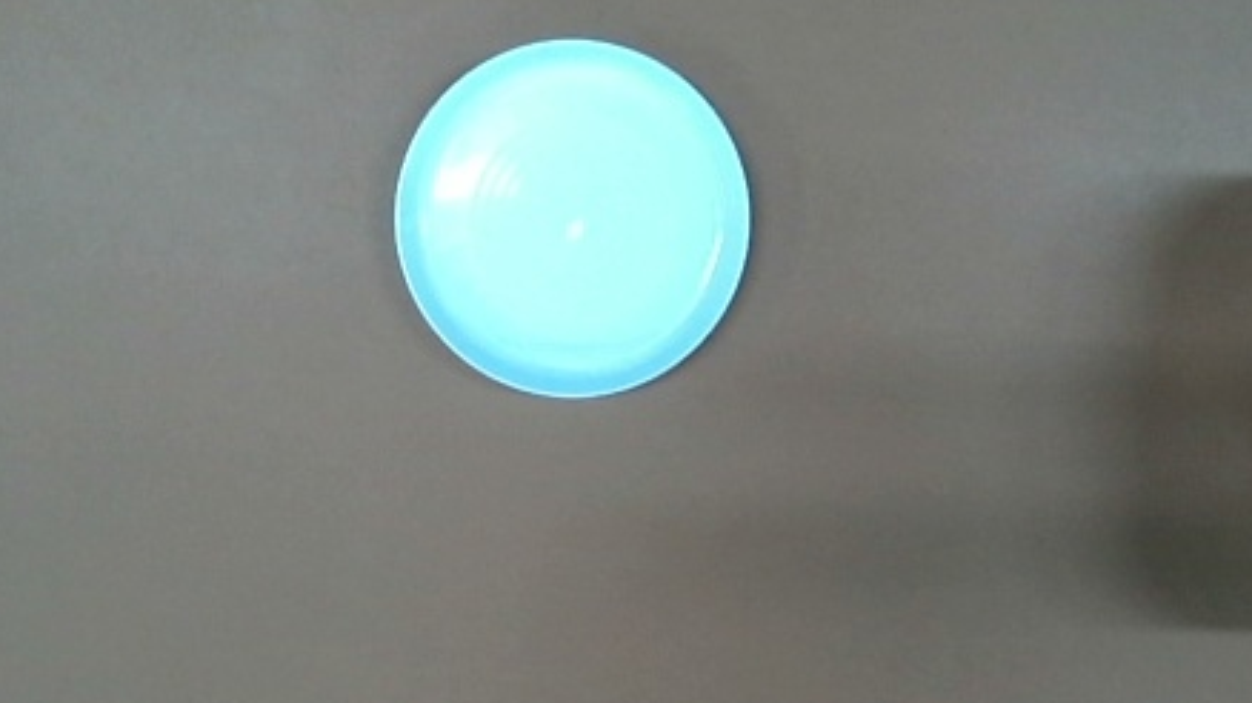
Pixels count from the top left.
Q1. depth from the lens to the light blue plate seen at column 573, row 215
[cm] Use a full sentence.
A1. The light blue plate seen at column 573, row 215 sits 58.8 cm from the camera.

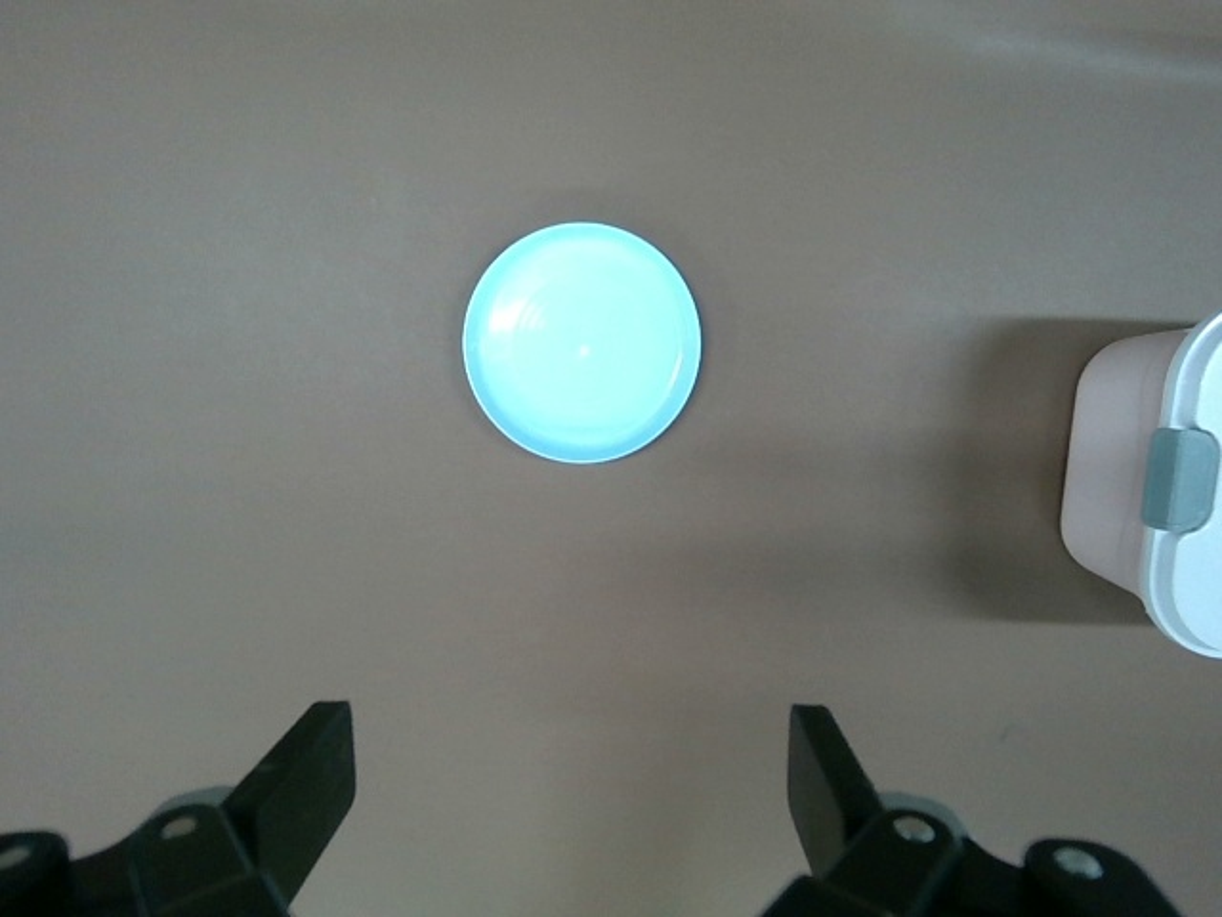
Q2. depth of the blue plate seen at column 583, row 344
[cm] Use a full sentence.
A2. The blue plate seen at column 583, row 344 sits 58.7 cm from the camera.

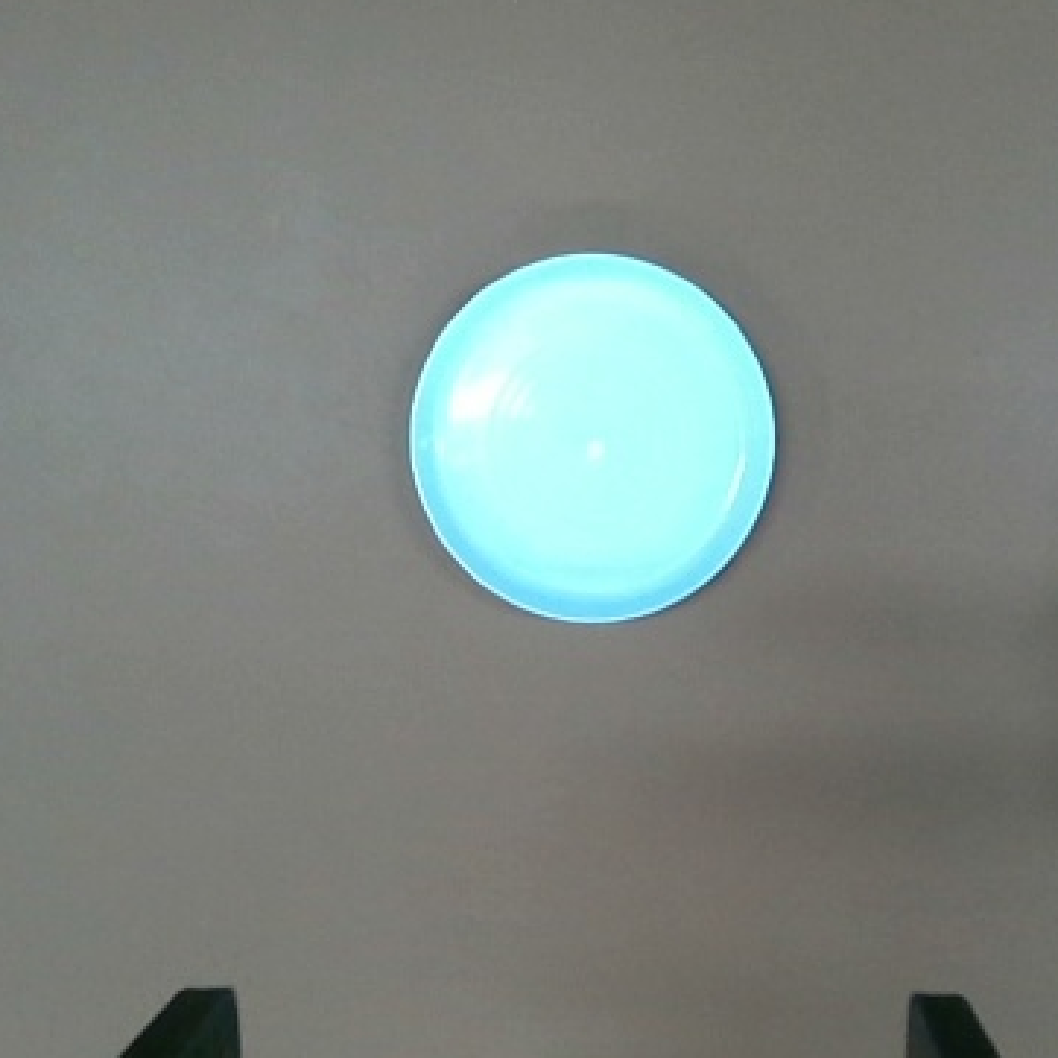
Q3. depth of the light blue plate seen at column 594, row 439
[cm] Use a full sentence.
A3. The light blue plate seen at column 594, row 439 sits 58.6 cm from the camera.

